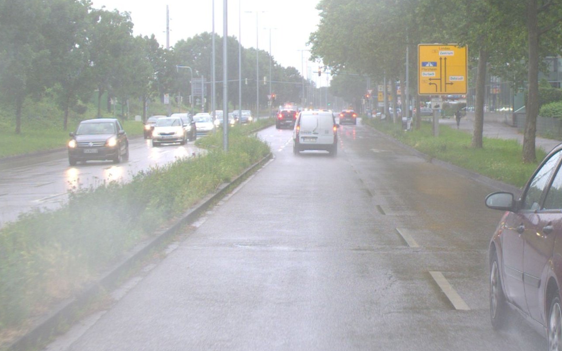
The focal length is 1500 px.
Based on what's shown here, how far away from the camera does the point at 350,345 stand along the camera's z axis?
10059mm

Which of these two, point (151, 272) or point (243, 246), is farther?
point (243, 246)

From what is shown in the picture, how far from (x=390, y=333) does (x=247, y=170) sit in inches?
963

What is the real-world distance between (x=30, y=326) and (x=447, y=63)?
6981 cm

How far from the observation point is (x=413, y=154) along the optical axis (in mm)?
78955

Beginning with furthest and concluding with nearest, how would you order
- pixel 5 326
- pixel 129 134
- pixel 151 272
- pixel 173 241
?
pixel 129 134, pixel 173 241, pixel 151 272, pixel 5 326

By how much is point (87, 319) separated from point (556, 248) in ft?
14.6

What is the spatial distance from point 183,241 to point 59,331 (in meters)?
7.64

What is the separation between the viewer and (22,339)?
30.6 ft

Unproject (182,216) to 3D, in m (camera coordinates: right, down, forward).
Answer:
(-1.30, 0.54, 19.82)

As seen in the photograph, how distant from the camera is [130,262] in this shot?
14136mm

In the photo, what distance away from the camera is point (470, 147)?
51592mm

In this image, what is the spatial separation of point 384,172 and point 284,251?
61951 mm

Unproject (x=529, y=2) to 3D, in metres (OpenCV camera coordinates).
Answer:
(7.52, -5.19, 45.22)

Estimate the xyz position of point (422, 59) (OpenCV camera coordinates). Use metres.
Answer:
(7.39, -6.02, 78.43)

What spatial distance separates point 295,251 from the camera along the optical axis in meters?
17.0

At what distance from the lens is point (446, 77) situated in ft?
257

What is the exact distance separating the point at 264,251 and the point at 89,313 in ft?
19.3

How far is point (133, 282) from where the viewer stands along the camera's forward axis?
44.4 ft

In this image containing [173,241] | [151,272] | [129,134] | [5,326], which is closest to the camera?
[5,326]

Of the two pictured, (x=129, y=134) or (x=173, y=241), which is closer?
(x=173, y=241)

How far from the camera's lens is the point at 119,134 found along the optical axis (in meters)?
54.3
